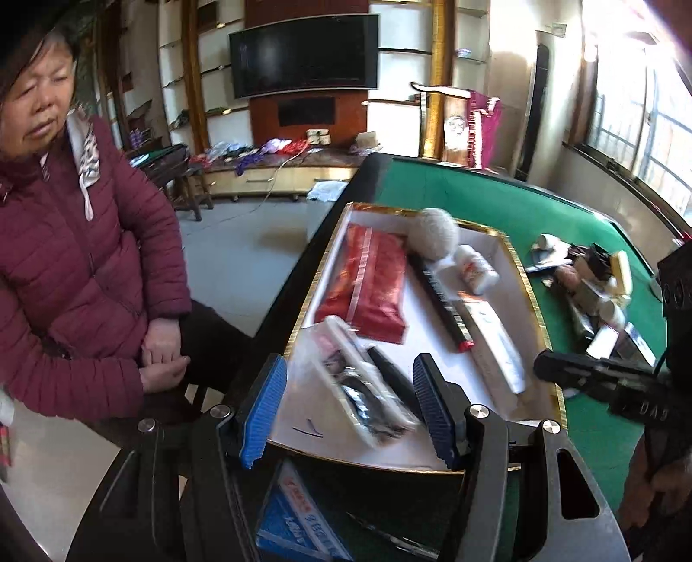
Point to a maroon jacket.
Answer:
[87, 259]

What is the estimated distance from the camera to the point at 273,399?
9.6 centimetres

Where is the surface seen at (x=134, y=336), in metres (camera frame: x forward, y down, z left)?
(0.340, 0.074, 0.363)

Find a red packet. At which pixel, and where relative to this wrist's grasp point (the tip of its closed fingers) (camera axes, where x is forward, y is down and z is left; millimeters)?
(368, 285), offset (121, -42, -20)

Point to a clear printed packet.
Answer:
(363, 385)

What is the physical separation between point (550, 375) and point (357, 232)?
257mm

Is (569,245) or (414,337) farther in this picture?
(569,245)

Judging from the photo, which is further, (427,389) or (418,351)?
(418,351)

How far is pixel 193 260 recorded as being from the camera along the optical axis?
1.476m

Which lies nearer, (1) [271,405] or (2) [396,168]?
(1) [271,405]

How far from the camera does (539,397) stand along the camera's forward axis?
0.172 m

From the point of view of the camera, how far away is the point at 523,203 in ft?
1.639

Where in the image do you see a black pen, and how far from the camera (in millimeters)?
[392, 376], 196 millimeters

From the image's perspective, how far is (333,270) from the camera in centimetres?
27.3

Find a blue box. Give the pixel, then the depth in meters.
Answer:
[299,519], 0.136 meters

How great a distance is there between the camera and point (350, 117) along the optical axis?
178.9cm

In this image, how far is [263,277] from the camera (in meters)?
1.356

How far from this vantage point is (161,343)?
38.2 centimetres

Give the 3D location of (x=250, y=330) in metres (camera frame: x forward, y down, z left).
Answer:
(1.114, 0.167, 0.432)

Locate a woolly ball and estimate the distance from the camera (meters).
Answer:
(435, 233), 0.287 meters

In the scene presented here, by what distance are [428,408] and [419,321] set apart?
0.551ft

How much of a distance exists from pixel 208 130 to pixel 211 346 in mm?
2434

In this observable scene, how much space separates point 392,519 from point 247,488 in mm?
109
